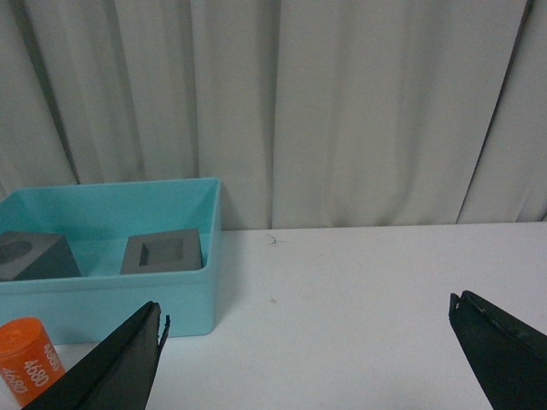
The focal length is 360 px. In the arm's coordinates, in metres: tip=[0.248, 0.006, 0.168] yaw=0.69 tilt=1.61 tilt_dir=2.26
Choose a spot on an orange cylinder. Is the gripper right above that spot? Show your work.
Orange cylinder: at (20, 350)
Going straight down, the gripper lands: below the image
Offset right in the image ≈ -0.226 m
Offset up in the image ≈ 0.147 m
Image right, in the arm's axes = (cos(yaw), sin(yaw)) = (cos(0.69), sin(0.69)) = (0.771, 0.637)
Image up, in the arm's axes = (-sin(yaw), cos(yaw)) = (-0.637, 0.771)
Move = offset right × image right + offset up × image up = -0.226 × (0.771, 0.637) + 0.147 × (-0.637, 0.771) = (-0.268, -0.031) m
New position = tip + move = (0.248, 0.006) + (-0.268, -0.031) = (-0.020, -0.025) m
Distance to move = √((-0.268)² + (-0.031)²) = 0.270 m
Lined up (within 0.02 m)? 0.270 ≥ 0.02, so no
